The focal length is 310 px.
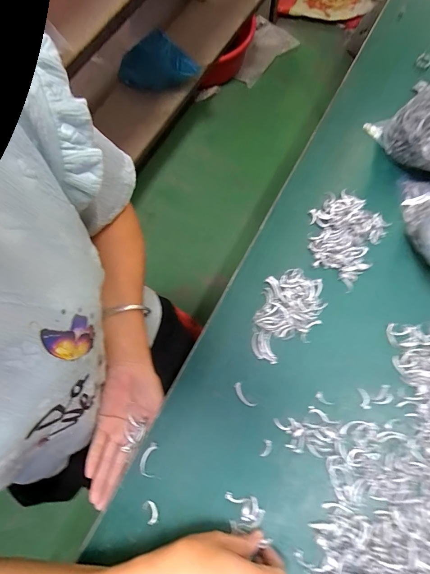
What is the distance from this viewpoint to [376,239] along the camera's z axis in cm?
40.8

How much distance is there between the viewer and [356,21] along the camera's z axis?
4.284 ft

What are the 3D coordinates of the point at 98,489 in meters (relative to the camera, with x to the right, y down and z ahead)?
(-0.118, 0.206, 0.320)

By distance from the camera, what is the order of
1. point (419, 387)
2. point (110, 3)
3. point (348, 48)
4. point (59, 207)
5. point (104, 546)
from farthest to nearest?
point (348, 48) > point (110, 3) > point (419, 387) > point (104, 546) > point (59, 207)

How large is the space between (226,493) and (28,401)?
21.7 centimetres

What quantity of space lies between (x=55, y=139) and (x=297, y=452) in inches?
14.50

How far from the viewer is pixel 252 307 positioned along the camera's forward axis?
1.265 feet

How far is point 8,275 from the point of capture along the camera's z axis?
207 millimetres

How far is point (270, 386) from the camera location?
354mm

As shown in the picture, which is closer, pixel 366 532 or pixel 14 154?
pixel 14 154

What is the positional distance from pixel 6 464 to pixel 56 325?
0.365 ft

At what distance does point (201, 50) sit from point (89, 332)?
4.574ft

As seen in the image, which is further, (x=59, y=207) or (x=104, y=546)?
(x=104, y=546)

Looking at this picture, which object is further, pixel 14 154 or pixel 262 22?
pixel 262 22

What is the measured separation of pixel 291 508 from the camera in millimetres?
321

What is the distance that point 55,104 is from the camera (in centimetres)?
22.9

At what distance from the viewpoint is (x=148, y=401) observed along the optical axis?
36.6cm

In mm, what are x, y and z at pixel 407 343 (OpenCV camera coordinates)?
(226, 66, 369)

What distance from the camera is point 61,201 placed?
0.251m

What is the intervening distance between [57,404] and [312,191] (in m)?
0.424

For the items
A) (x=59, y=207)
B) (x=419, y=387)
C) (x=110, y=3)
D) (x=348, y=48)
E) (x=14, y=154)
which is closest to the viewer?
(x=14, y=154)

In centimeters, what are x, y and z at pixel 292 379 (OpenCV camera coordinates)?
(8.8, 10.5, 35.7)

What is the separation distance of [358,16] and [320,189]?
1.364m
